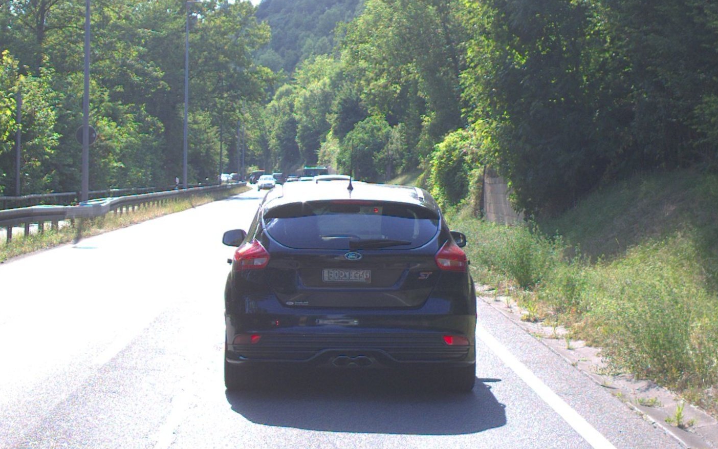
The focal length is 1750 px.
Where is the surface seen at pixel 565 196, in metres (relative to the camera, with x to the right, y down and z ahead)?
(4.05, -0.54, 34.39)

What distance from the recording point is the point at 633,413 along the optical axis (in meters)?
11.3

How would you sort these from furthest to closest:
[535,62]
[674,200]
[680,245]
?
[535,62], [674,200], [680,245]

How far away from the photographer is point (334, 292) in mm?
11585

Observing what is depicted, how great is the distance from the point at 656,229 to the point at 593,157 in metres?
7.42

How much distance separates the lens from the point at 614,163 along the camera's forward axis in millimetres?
35555

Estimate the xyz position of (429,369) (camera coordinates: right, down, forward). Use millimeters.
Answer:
(459, 948, 11557)

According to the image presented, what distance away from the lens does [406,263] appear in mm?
11632

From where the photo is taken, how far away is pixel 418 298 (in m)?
11.7

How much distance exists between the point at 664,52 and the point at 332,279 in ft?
55.3

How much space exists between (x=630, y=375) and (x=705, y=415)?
2.46m

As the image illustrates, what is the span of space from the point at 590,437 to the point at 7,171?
41.7 metres

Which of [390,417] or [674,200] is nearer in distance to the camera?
[390,417]

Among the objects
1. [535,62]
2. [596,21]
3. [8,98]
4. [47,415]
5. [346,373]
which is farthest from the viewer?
[8,98]

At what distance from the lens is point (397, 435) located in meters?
10.4

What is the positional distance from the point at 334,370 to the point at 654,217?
54.0ft

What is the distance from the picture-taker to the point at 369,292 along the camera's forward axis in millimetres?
11599

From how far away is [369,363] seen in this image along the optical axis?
1180cm

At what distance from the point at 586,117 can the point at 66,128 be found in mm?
30522

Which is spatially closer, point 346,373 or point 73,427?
point 73,427

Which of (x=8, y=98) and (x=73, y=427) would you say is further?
(x=8, y=98)

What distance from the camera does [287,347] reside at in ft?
38.0

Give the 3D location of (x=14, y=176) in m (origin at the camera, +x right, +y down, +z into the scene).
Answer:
(-9.84, -1.34, 49.94)
